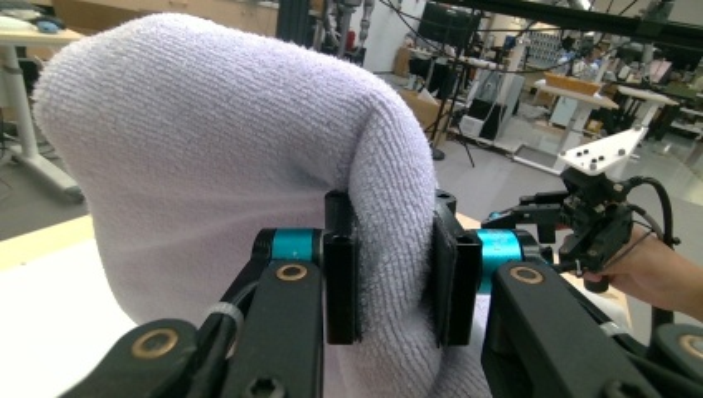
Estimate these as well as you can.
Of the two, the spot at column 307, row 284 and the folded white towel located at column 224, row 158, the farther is the folded white towel located at column 224, row 158.
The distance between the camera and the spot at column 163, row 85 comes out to 3 in.
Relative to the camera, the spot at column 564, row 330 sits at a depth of 2 in.
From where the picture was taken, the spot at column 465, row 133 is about 133 in away.
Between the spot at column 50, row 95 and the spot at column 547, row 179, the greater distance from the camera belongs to the spot at column 547, row 179.
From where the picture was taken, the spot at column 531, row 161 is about 126 in away.
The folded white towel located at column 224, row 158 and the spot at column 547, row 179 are 131 in apart.
